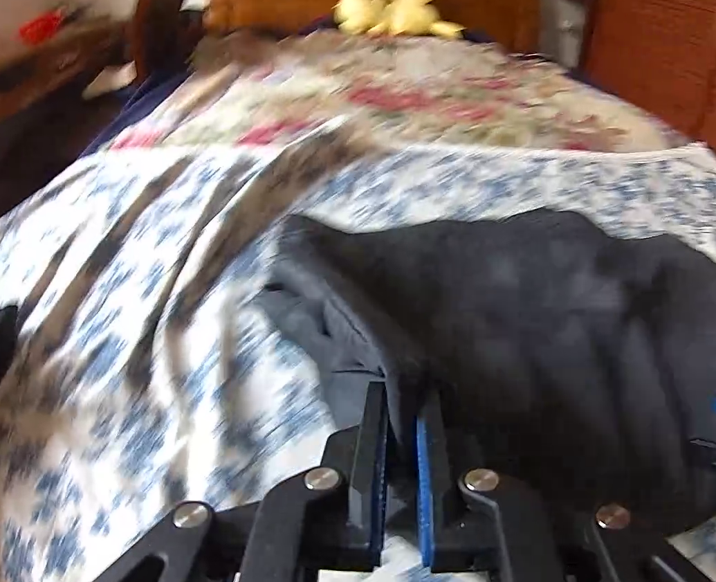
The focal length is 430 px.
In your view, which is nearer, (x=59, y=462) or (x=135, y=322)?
(x=59, y=462)

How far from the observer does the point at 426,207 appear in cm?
51.4

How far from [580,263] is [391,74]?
106.0 cm

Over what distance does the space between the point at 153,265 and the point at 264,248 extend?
0.121 m

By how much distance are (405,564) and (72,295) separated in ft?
1.277

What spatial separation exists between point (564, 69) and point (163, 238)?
1540 mm

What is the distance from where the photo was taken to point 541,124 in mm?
804

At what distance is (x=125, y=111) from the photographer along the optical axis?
0.850 m

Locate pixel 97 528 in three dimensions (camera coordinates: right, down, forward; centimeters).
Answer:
(-16.6, 14.5, 19.6)

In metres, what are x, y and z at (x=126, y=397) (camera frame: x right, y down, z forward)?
(-0.177, 0.080, 0.281)

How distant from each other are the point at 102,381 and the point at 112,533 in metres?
0.131

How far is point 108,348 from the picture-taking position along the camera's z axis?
0.322m

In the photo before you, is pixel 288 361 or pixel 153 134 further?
pixel 153 134

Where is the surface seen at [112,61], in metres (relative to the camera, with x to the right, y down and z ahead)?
(-1.067, -0.947, 1.382)

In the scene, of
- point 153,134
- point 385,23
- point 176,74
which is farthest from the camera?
point 385,23

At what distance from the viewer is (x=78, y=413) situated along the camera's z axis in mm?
269

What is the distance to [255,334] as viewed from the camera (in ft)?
1.121

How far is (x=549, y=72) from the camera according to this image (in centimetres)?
126.2

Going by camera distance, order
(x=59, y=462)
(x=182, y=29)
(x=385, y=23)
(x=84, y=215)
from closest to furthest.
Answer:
(x=59, y=462)
(x=84, y=215)
(x=182, y=29)
(x=385, y=23)

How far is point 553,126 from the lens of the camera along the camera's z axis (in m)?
0.794

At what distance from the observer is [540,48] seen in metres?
1.706

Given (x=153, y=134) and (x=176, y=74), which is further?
(x=176, y=74)

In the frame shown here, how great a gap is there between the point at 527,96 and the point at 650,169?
1.621 feet
